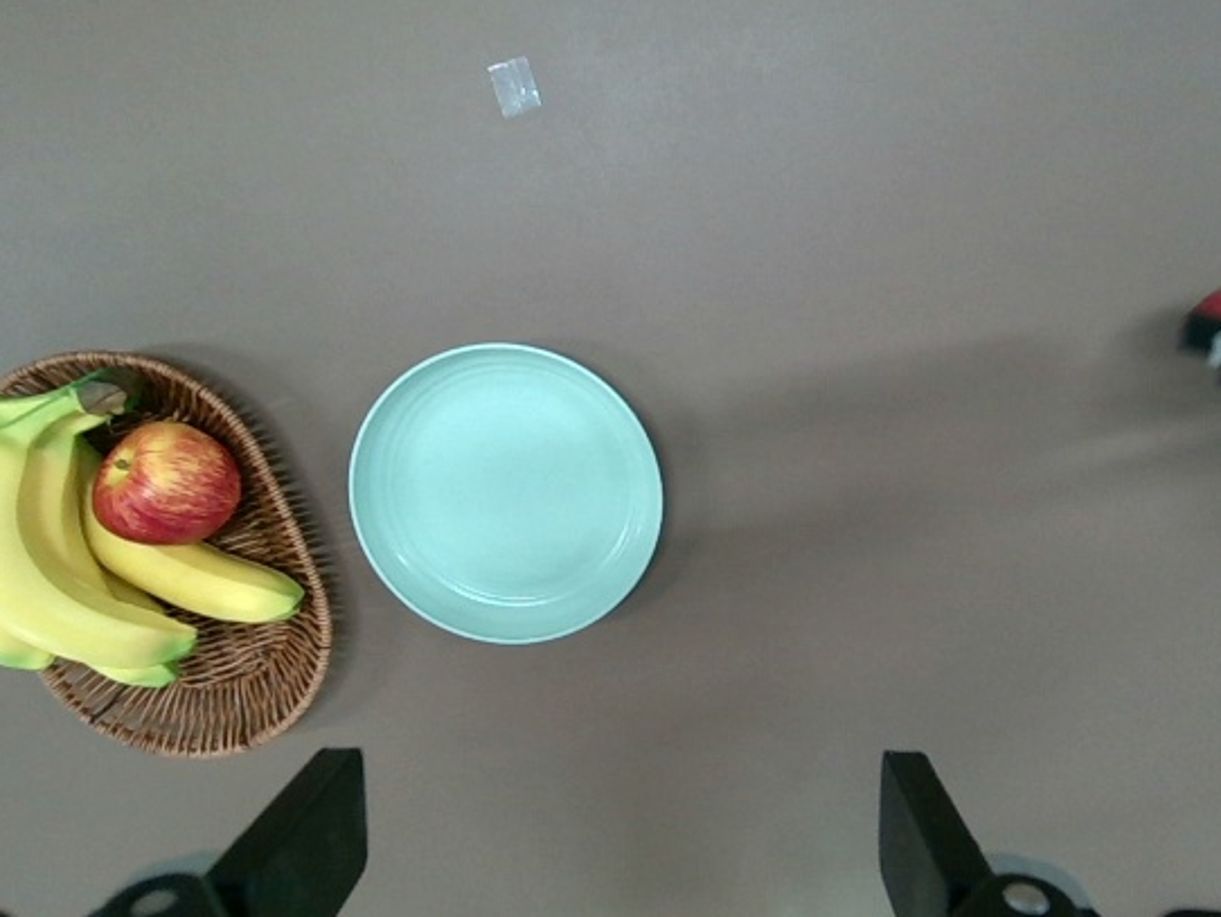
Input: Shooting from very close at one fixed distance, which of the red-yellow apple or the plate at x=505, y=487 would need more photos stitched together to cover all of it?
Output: the plate
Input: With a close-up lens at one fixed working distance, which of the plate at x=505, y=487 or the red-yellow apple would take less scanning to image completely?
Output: the red-yellow apple
